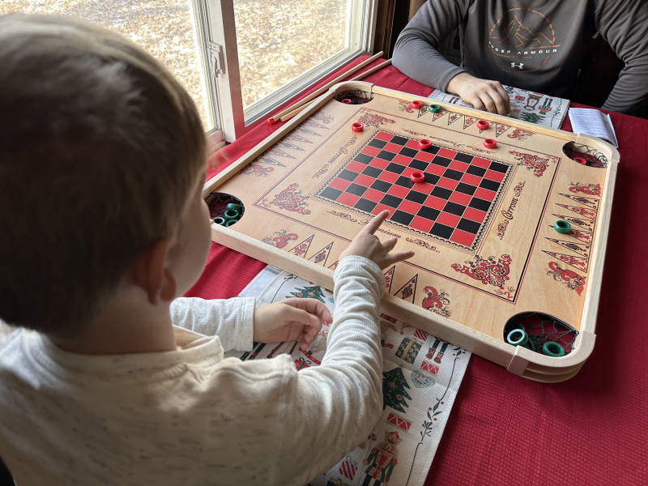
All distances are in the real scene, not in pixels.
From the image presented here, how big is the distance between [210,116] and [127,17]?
1.35 feet

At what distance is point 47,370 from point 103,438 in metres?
0.09

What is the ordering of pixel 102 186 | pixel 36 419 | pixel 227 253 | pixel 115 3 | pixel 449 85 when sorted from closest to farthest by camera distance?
pixel 102 186
pixel 36 419
pixel 227 253
pixel 115 3
pixel 449 85

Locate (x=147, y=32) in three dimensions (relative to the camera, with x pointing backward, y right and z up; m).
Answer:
(-1.33, -0.54, 0.64)

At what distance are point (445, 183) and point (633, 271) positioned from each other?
0.43 meters

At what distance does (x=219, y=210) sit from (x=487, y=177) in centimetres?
65

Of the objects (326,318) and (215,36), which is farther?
(215,36)

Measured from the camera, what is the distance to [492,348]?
72cm

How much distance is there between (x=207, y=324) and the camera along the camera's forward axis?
2.39 ft

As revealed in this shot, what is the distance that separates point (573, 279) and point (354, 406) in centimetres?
53

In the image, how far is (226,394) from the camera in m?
0.47

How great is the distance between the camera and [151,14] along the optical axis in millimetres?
1309

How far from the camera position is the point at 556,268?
2.82 feet

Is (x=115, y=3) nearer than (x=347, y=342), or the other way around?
(x=347, y=342)

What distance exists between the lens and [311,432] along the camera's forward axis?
52 centimetres

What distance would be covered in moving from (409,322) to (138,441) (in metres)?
0.50

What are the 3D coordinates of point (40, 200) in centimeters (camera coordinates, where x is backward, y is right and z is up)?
(-32, -21, 3)

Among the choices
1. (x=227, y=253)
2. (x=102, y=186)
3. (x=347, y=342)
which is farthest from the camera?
(x=227, y=253)

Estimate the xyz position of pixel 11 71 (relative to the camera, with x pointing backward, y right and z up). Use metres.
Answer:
(-0.32, -0.22, 0.12)

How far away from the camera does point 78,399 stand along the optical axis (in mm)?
416

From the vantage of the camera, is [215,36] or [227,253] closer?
[227,253]

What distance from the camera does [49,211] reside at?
323 mm

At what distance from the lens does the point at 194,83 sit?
1.52m
